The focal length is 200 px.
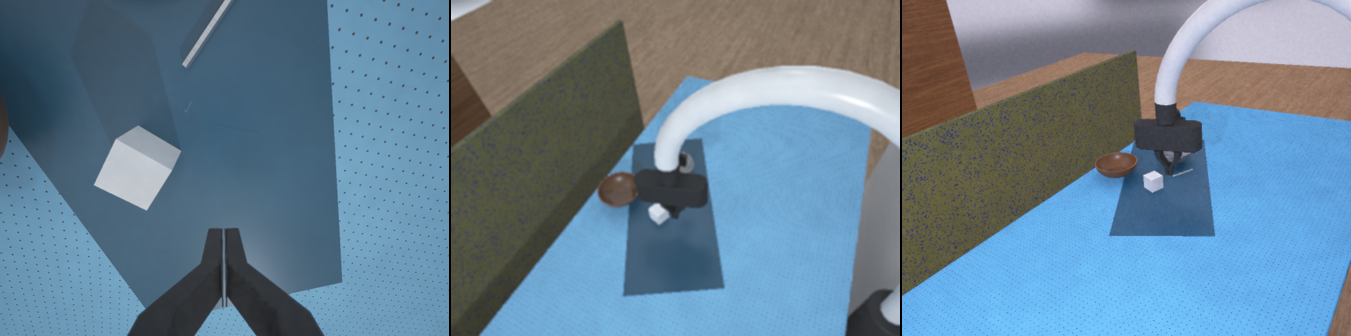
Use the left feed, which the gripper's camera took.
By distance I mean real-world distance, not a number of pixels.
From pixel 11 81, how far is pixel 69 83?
0.036 m

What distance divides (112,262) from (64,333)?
0.144 meters

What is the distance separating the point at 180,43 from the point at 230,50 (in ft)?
0.103

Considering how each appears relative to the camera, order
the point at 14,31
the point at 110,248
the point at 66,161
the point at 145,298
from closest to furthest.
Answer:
the point at 14,31 < the point at 66,161 < the point at 110,248 < the point at 145,298

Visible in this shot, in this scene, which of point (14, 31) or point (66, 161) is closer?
point (14, 31)

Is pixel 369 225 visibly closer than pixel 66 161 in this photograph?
No

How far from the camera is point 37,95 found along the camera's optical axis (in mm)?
131

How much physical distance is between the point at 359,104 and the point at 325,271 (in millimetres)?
169

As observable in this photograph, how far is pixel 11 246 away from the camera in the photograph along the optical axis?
0.183 meters

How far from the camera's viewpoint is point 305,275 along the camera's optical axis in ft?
0.699

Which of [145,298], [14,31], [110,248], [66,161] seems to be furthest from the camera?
[145,298]

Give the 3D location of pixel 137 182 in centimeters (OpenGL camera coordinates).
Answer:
(-5.3, -0.9, -12.2)

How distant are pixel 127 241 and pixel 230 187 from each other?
0.362ft

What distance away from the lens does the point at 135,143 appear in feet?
0.392

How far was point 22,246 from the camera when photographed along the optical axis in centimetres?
18.3

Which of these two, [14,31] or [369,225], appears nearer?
[14,31]

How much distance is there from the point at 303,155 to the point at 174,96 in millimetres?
105

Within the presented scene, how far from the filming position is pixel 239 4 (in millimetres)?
116

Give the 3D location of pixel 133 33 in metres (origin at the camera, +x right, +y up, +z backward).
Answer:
(-0.054, 0.081, -0.119)

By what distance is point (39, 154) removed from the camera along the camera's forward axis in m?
0.148

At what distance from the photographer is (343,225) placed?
187 mm

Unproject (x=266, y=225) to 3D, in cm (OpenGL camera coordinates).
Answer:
(3.9, -5.3, -18.3)

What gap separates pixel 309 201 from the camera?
174mm
